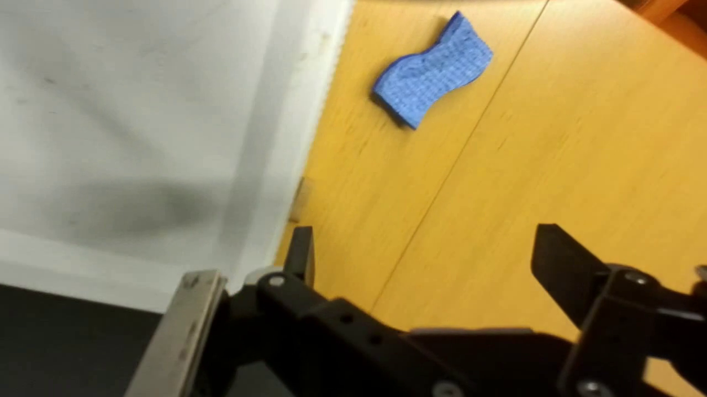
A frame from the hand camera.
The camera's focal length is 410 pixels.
Which has more distance from the camera: the blue sponge located at (433, 72) or point (144, 192)? Answer in a sentence.
In terms of distance to the camera, between point (144, 192) and the blue sponge located at (433, 72) the larger belongs to the blue sponge located at (433, 72).
Give me the depth of the scuffed metal plate located at (179, 331). Answer in a sentence.
In this image, the depth of the scuffed metal plate located at (179, 331) is roughly 3.7 inches.
Say how much deeper point (369, 102) sits than point (603, 339). Answer in a sentence.
With point (603, 339) set to zero depth, point (369, 102) sits at 13.6 inches.
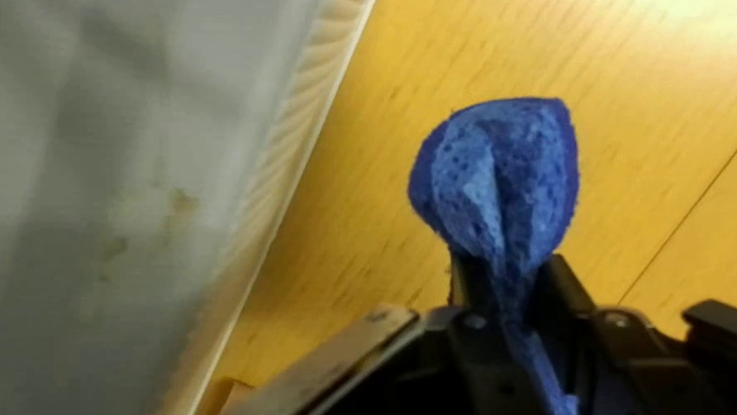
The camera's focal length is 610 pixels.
Which has more distance from the camera: point (279, 265) or the blue cloth located at (498, 176)? Answer in a sentence.
In terms of distance to the camera, between the blue cloth located at (498, 176) and point (279, 265) the larger belongs to point (279, 265).
Give me the depth of point (200, 140). Answer in a sentence.
In this image, the depth of point (200, 140) is roughly 5.2 inches.
Say how much deeper point (661, 275) sits than point (151, 366). Answer in a sentence.
With point (151, 366) set to zero depth, point (661, 275) sits at 6.2 inches.
